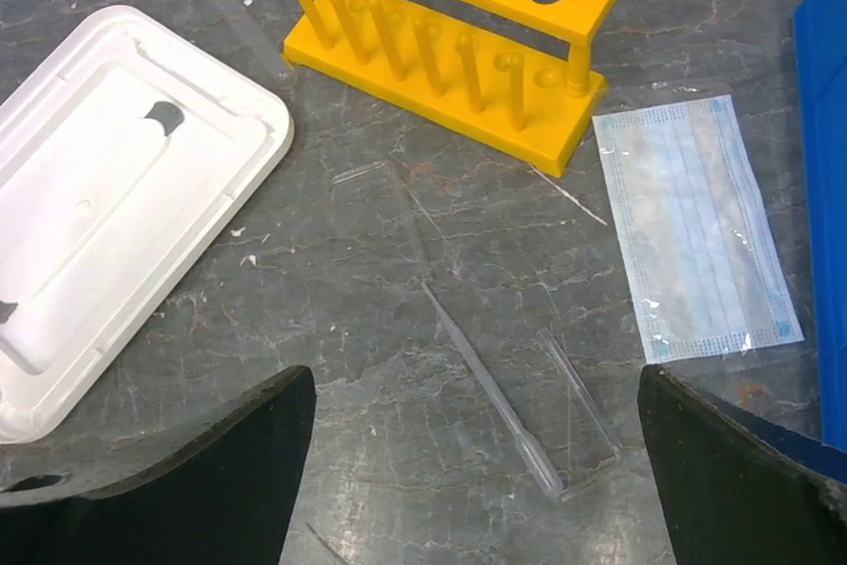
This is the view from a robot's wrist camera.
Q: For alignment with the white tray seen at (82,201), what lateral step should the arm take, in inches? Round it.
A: left: 12 inches
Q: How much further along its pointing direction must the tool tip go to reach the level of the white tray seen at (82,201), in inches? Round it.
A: approximately 10 inches
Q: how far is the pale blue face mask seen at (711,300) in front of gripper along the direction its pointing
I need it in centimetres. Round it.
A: approximately 14 centimetres
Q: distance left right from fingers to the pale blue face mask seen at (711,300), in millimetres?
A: right: 142 millimetres
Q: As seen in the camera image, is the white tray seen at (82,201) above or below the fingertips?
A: above
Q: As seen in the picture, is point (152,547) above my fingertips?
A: no
